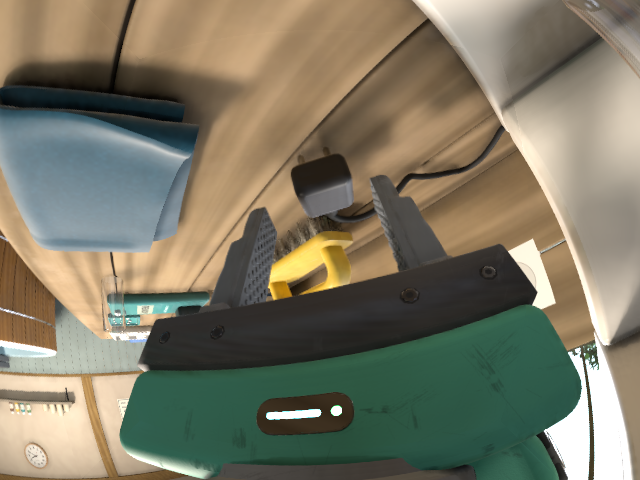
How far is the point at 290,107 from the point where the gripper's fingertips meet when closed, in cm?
6.1

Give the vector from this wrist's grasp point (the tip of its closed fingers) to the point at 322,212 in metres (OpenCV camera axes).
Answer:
(0.001, 0.001, 0.029)

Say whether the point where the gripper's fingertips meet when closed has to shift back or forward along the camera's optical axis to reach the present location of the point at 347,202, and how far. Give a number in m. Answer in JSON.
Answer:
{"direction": "forward", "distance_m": 0.025}

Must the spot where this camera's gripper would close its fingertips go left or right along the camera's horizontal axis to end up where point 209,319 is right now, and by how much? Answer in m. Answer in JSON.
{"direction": "left", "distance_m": 0.032}

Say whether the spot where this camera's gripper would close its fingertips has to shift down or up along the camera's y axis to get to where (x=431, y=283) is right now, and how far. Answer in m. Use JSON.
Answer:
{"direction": "down", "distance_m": 0.030}

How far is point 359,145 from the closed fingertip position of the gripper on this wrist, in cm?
7.0

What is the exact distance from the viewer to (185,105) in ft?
0.379

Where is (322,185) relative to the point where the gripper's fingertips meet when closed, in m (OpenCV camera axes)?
(0.001, -0.012, 0.001)

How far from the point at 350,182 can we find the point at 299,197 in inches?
1.25

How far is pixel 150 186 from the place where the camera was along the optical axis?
134 mm

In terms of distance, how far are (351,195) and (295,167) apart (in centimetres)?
4.0

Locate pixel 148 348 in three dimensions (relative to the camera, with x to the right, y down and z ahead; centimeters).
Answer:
(-5.3, 3.4, 6.6)

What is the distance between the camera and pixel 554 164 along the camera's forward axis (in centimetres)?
12.1

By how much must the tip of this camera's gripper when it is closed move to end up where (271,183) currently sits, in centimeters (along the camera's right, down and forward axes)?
(-3.9, -2.6, 5.6)

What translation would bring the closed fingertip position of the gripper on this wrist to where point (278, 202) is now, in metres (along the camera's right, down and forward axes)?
(-0.038, -0.015, 0.086)

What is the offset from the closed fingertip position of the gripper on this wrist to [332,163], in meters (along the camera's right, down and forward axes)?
(0.007, -0.026, 0.003)

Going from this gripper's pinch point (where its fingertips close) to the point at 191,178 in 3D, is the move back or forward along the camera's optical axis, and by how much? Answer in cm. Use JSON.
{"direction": "forward", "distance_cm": 2.0}

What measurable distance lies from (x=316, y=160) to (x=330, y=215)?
0.174 feet

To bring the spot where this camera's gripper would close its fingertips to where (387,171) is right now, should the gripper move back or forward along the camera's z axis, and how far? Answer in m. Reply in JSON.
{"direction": "forward", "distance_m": 0.083}

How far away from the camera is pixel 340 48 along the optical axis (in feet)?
0.359
